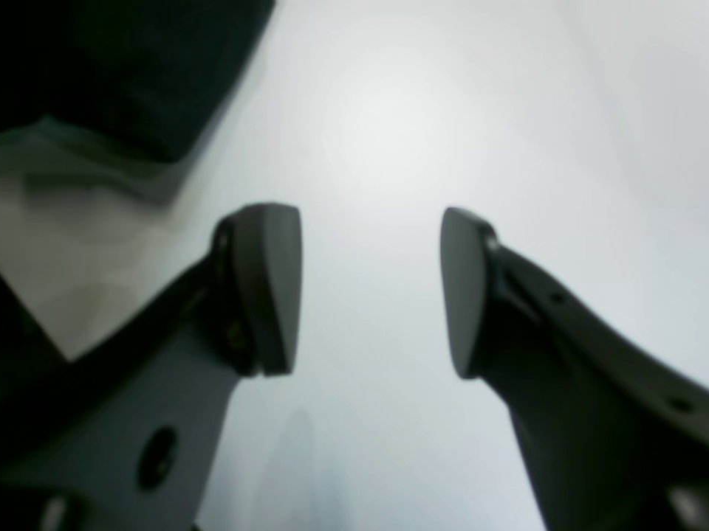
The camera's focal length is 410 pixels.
(1) By what amount is the spot at pixel x=240, y=193 deeper than the spot at pixel x=165, y=373 in mm?
Solution: 135 mm
(2) The spot at pixel x=259, y=499 closer than the spot at pixel x=170, y=164?
Solution: yes
(3) How far away does the spot at pixel x=621, y=310 sit from the point where this was shot in mm?
Solution: 219 mm
(4) I need the actual distance from the spot at pixel x=170, y=164 to the spot at pixel x=240, y=193, not the on-screen one. Answer in mm.
Solution: 37 mm
(5) Where along the depth axis is the spot at pixel x=249, y=194, counting from the camera in mm?
Solution: 204 mm
(6) Estimate, in the real 3D scene, the distance from the spot at pixel x=165, y=373 to the spot at pixel x=69, y=282. Answer in mm.
Solution: 146 mm
(7) How distant is the spot at pixel x=249, y=194 from the spot at pixel x=621, y=310 in mm?
Solution: 210 mm
(8) Give me the depth of the spot at pixel x=69, y=282. Answer in mm.
Solution: 181 mm
